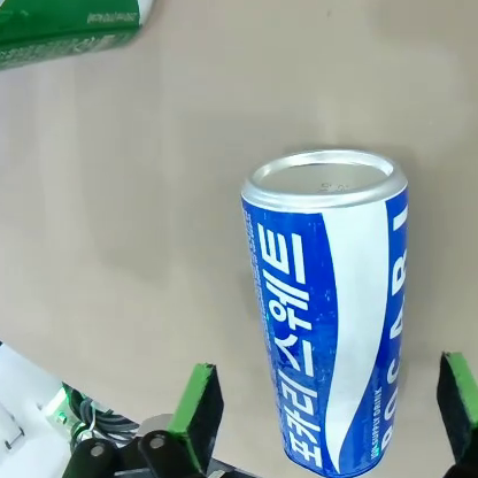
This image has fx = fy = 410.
The span of the blue can located at x=325, y=211 from edge to edge is 0.047 meters.
The camera's distance to the green can located at x=6, y=10 comes out to 0.083 meters.
The distance between the lens and the blue can located at x=325, y=211 is 0.108 meters.
